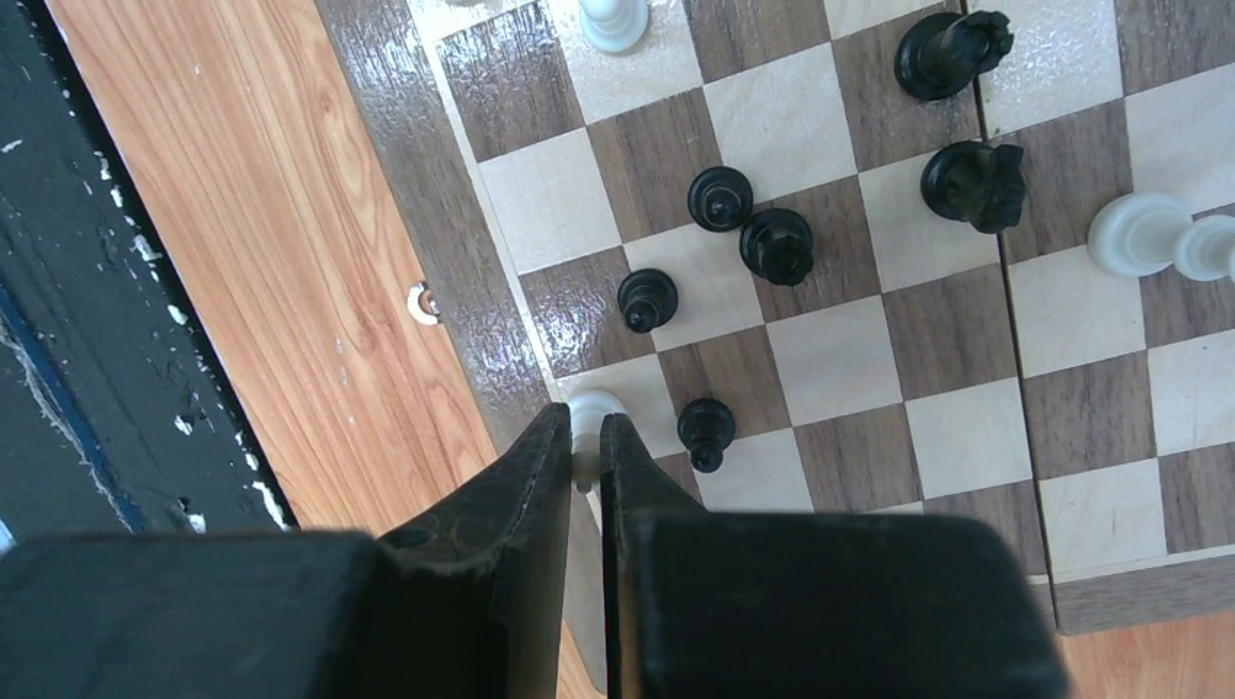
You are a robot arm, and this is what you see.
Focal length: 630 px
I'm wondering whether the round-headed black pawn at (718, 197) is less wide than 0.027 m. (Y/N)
Y
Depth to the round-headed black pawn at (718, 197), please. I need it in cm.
14.8
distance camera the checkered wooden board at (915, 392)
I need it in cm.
16.4
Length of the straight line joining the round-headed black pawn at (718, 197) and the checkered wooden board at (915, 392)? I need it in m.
0.074
